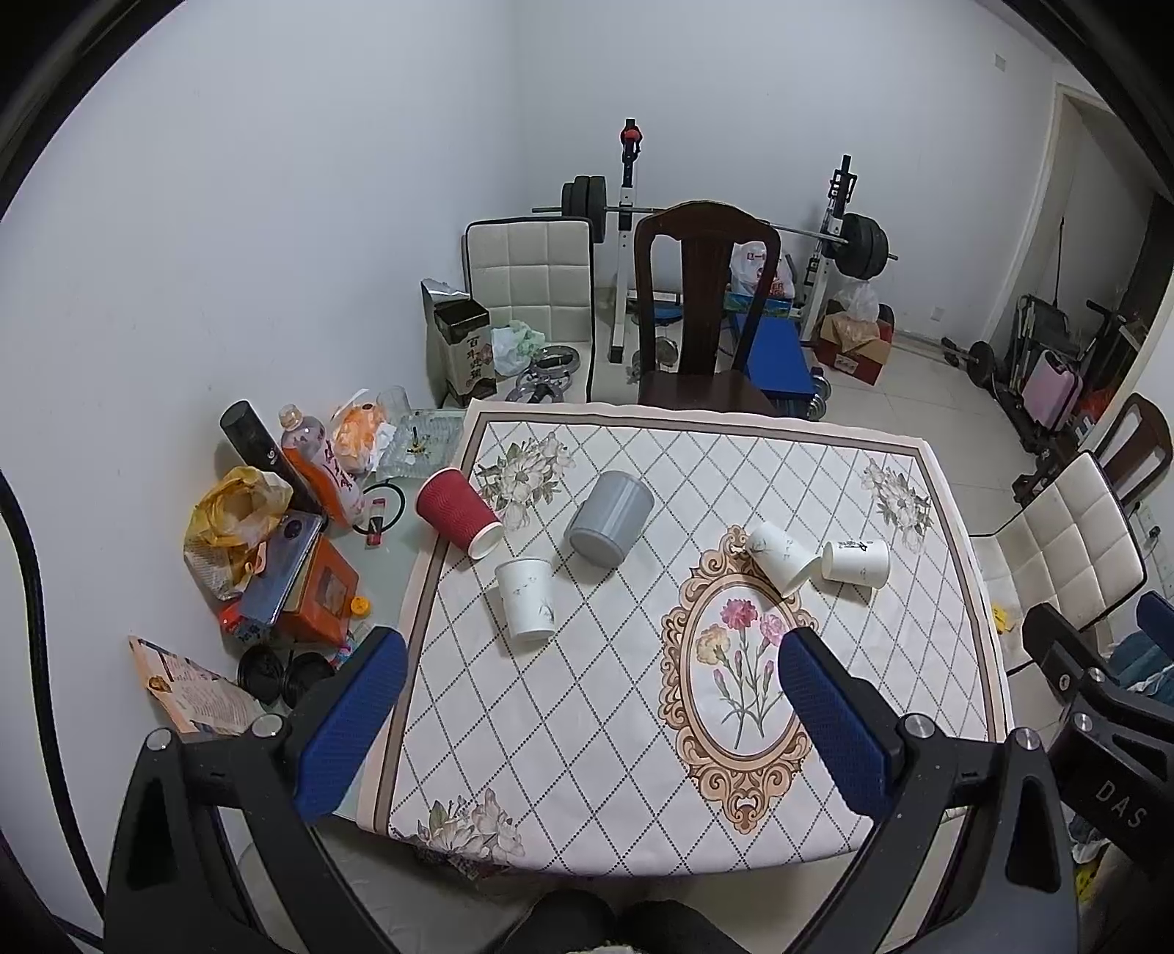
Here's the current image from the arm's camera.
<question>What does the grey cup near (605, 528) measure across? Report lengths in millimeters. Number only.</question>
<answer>80</answer>
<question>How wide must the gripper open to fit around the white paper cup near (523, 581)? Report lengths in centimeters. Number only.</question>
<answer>5.7</answer>
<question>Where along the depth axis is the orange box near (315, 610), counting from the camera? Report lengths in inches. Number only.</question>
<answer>18.3</answer>
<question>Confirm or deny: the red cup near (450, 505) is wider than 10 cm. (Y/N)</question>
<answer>N</answer>
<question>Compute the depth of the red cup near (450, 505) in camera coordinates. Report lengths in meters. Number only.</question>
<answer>0.568</answer>
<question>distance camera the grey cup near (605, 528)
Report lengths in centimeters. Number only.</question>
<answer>54.4</answer>
